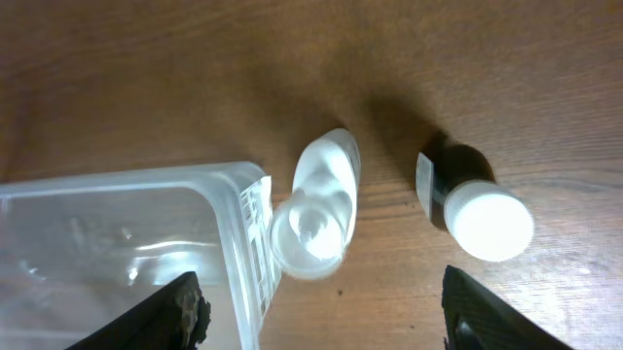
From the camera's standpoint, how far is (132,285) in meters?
0.316

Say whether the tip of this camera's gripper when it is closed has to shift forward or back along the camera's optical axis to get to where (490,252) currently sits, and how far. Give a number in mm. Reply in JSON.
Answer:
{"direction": "forward", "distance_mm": 37}

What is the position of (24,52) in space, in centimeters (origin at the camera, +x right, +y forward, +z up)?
(-25.9, 28.5, 11.1)

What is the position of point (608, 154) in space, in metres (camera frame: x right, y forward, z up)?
(0.203, 0.211, 0.013)

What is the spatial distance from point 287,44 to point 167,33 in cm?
10.1

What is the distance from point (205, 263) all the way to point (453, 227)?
0.231m

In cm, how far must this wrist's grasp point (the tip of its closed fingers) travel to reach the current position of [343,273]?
18.3

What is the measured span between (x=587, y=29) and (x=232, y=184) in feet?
0.805

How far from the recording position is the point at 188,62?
0.841 ft

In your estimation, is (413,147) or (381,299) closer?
(413,147)

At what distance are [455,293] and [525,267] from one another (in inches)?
7.93

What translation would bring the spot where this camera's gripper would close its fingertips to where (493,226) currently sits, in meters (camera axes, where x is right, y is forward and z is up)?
(0.075, 0.033, 0.014)

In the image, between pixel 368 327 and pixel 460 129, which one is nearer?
pixel 460 129

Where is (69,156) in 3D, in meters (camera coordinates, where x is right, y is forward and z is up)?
(-0.229, 0.299, 0.017)

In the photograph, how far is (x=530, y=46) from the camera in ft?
0.679

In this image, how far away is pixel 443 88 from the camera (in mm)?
223

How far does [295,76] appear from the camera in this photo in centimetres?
24.1

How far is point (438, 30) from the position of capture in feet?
0.708

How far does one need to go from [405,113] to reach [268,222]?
13.2 cm

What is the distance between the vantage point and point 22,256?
33.9cm

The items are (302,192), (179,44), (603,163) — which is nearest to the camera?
(302,192)

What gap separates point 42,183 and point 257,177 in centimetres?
23.9

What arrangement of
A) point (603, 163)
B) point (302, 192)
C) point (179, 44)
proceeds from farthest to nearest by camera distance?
point (179, 44)
point (603, 163)
point (302, 192)

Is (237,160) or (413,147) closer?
(413,147)

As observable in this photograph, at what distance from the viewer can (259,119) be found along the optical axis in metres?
0.254

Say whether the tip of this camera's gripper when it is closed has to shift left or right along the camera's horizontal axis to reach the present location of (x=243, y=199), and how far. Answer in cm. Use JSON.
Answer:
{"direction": "left", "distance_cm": 4.1}

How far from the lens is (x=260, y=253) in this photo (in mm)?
217
